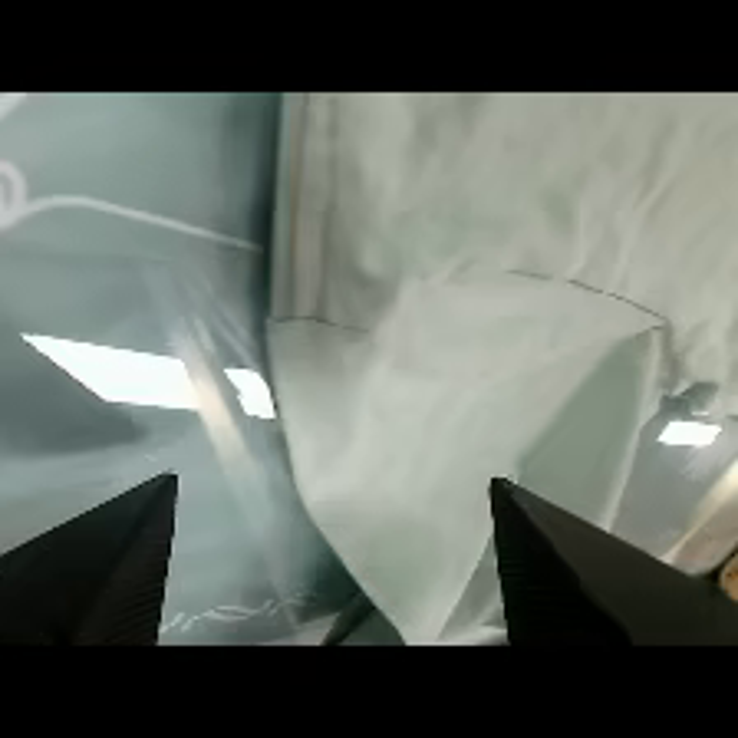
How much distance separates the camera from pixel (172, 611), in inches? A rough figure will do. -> 9 inches
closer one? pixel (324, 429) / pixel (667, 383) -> Pixel (324, 429)
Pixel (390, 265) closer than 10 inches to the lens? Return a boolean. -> True
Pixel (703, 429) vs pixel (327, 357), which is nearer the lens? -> Pixel (327, 357)
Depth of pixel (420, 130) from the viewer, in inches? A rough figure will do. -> 7 inches
